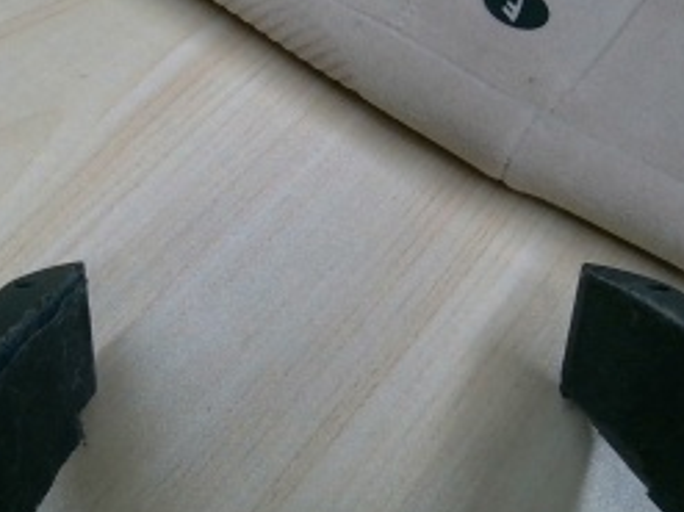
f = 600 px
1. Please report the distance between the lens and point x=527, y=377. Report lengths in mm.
110 millimeters
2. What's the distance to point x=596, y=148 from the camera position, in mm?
121 millimeters
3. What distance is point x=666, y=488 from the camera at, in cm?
7.8 centimeters
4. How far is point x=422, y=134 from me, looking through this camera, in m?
0.130 meters
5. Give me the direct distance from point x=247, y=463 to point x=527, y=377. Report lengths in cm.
5.1 centimeters
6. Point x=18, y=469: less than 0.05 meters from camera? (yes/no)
no
